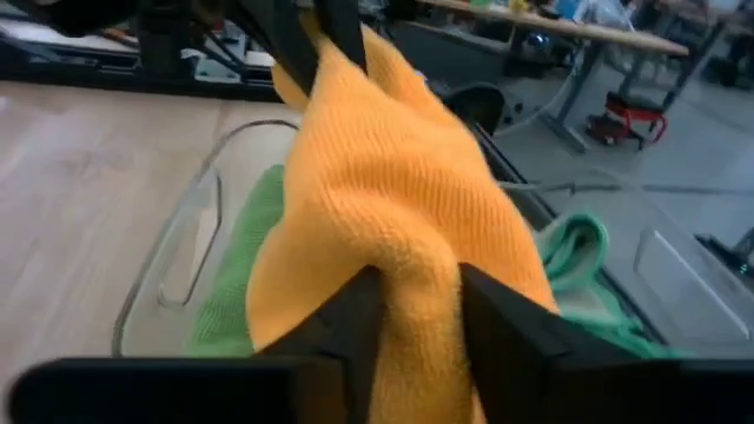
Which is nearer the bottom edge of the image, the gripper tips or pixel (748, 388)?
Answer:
Pixel (748, 388).
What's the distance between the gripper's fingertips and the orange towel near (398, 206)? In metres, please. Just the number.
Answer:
0.022
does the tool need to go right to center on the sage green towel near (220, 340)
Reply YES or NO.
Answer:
NO.
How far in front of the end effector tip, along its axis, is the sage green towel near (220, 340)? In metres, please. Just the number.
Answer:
0.027
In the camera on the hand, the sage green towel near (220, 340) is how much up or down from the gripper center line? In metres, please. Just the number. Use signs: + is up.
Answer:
-0.044
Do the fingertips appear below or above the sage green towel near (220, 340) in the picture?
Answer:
Above.
